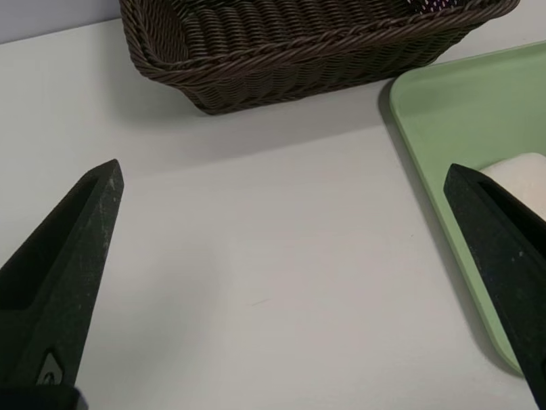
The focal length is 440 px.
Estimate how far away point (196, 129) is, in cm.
40.8
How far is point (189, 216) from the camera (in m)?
0.367
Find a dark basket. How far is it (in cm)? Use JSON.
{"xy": [268, 21], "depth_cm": 44.6}
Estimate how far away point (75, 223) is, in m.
0.094
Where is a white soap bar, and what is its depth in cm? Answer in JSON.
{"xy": [526, 175], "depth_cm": 32.0}
